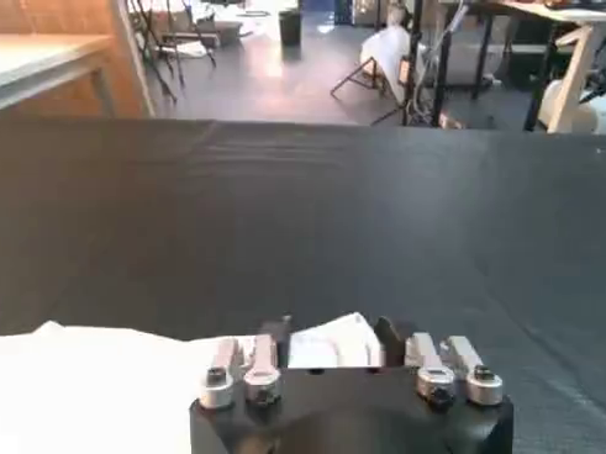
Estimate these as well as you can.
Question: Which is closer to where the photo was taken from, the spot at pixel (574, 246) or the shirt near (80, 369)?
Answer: the shirt near (80, 369)

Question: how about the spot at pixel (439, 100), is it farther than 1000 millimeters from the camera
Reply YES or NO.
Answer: YES

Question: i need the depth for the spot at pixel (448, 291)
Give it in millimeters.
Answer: ~240 millimeters

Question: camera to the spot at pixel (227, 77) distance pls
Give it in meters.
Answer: ~3.778 meters

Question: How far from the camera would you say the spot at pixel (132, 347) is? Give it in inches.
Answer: ~8.3 inches

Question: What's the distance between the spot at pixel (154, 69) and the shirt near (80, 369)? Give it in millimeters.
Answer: ~3670 millimeters

